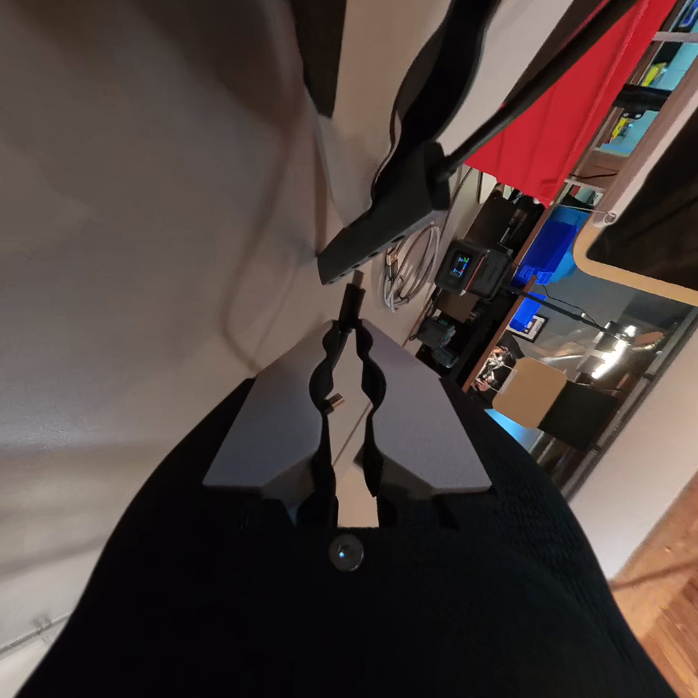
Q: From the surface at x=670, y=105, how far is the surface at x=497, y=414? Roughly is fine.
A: around 347 centimetres
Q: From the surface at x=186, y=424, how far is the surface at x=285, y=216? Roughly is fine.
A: around 13 centimetres
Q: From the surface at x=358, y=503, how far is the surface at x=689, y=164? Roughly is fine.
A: around 451 centimetres
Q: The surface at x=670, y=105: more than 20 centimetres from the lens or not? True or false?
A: true
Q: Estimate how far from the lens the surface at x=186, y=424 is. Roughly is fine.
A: around 18 centimetres
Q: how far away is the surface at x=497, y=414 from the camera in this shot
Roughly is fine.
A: around 335 centimetres
